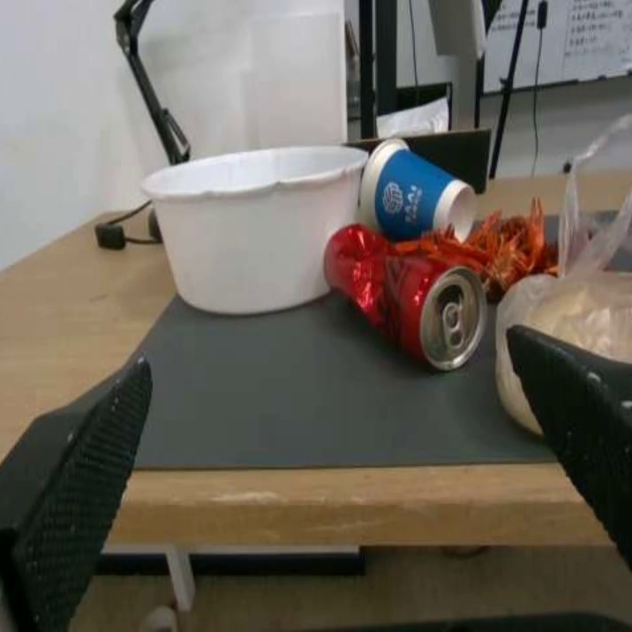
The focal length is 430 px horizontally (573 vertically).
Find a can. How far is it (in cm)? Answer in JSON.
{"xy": [427, 304], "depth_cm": 26.9}
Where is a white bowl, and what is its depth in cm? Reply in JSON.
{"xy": [247, 220], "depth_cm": 34.7}
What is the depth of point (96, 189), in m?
0.867
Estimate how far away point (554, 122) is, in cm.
256.7
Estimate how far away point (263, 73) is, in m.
0.727
